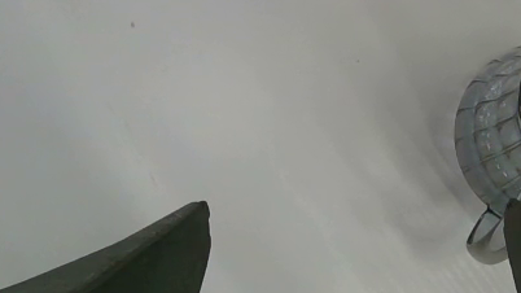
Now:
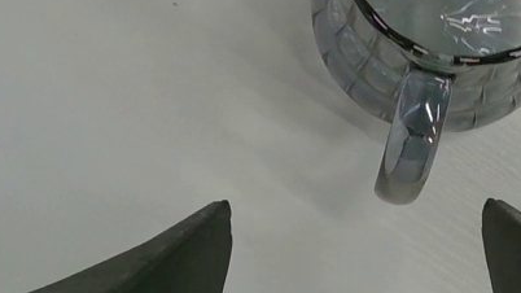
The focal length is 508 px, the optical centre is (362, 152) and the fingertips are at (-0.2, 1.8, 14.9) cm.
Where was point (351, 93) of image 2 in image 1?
[466, 173]
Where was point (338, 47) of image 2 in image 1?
[475, 139]
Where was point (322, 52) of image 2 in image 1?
[456, 136]
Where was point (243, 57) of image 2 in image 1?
[392, 117]
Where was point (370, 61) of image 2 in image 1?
[497, 157]
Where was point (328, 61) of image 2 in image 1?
[458, 144]
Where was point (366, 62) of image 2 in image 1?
[494, 157]
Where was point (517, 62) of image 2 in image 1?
out of view
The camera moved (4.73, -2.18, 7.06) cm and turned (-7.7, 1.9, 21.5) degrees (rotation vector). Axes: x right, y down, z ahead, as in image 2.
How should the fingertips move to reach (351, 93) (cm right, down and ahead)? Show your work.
Same point in image 1: (466, 173)
Lens distortion: small
With the camera's turn undone = (466, 173) rotated by (7.7, -1.9, -21.5) degrees = (437, 70)
Shift in x = 437 - 351 = 86 px
Pixels from centre = 437 - 362 = 75 px
Depth = (focal length * move right - pixels from centre * move ahead) / shift = (508 * 4.73 - 75 * 7.06) / 86 = (2402.84 - 529.5) / 86 = 1873.34 / 86 = 21.8 cm
Right of the camera = (x - centre x) * depth / focal length = (351 - 362) * 21.8 / 508 = -0.5 cm
Down from the camera = (y - centre y) * depth / focal length = (93 - 152) * 21.8 / 508 = -2.5 cm
From the fingertips = (right, down, depth) - fingertips = (-0.5, -2.5, 21.8) - (-0.2, 1.8, 14.9) = (-0.3, -4.3, 6.9) cm
Is that point where the fingertips would close? no
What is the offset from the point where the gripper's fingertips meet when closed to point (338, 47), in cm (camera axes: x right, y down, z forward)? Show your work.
Same point in image 1: (475, 139)
Lens distortion: small
With the camera's turn undone = (475, 139) rotated by (7.7, -1.9, -21.5) degrees = (434, 34)
Shift in x = 434 - 338 = 96 px
Pixels from centre = 434 - 362 = 72 px
Depth = (focal length * move right - pixels from centre * move ahead) / shift = (508 * 4.73 - 72 * 7.06) / 96 = (2402.84 - 508.32) / 96 = 1894.52 / 96 = 19.7 cm
Right of the camera = (x - centre x) * depth / focal length = (338 - 362) * 19.7 / 508 = -0.9 cm
Down from the camera = (y - centre y) * depth / focal length = (47 - 152) * 19.7 / 508 = -4.1 cm
From the fingertips = (right, down, depth) - fingertips = (-0.9, -4.1, 19.7) - (-0.2, 1.8, 14.9) = (-0.7, -5.9, 4.8) cm
Is that point where the fingertips would close? no
